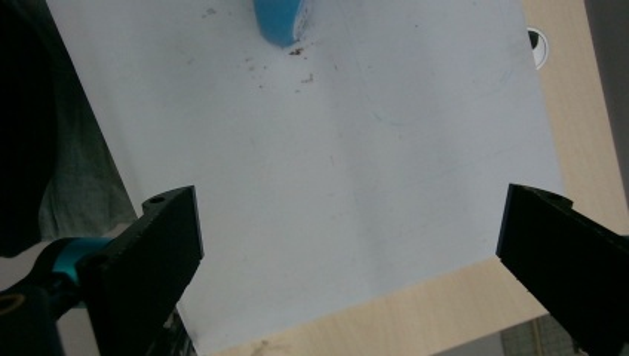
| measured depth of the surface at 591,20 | 0.403 m |
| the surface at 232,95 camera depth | 0.366 m |
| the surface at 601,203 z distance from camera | 0.430 m |
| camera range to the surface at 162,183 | 0.373 m |
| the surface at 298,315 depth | 0.402 m |
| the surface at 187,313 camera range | 0.392 m |
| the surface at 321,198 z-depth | 0.386 m |
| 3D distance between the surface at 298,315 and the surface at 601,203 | 0.429 m |
